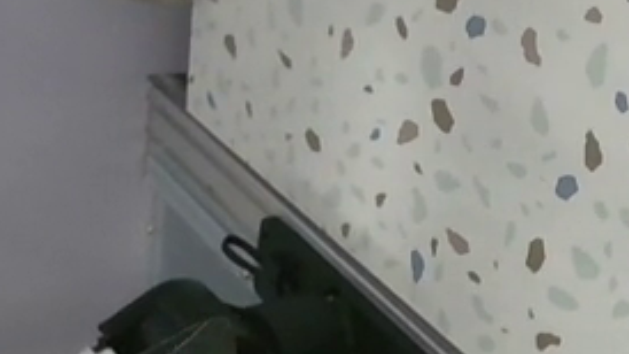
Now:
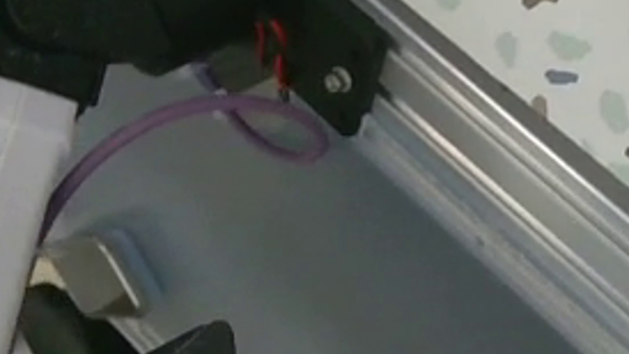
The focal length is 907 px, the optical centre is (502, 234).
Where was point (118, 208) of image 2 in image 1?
out of view
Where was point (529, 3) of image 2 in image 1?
[541, 346]
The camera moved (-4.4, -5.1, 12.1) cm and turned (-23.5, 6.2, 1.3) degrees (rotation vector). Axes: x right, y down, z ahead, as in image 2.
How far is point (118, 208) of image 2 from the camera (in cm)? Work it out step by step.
In image 1: out of view, so can't triangulate
Depth ≈ 73.8 cm
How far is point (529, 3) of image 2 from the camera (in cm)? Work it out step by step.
In image 1: (541, 346)
Lens distortion: small
With the camera's turn undone = (541, 346) rotated by (23.5, -6.2, -1.3) degrees = (439, -34)
Shift in x = 439 − 529 = -90 px
Pixels from centre = 439 − 502 = -63 px
Depth = (focal length × move right − pixels from centre × move ahead) ÷ shift = (907 × (-4.4) − (-63) × 12.1) ÷ (-90) = (-3990.8 − (-762.3)) ÷ (-90) = -3228.5 ÷ (-90) = 35.9 cm
